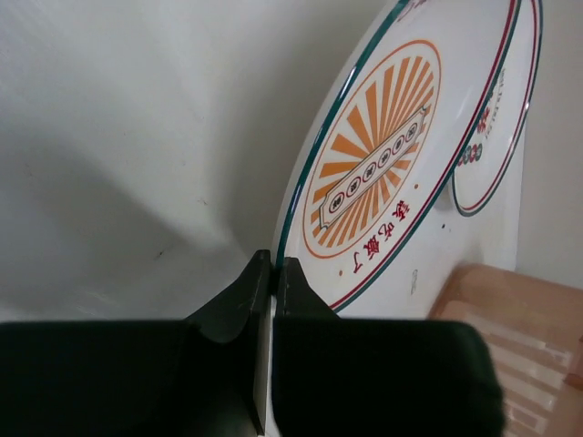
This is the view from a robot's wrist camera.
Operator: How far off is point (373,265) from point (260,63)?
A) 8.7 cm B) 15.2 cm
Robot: B
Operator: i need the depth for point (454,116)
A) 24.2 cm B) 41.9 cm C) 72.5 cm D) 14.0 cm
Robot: A
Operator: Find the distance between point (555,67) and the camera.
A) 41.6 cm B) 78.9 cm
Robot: A
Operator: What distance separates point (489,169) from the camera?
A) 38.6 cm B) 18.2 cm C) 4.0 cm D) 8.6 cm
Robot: A
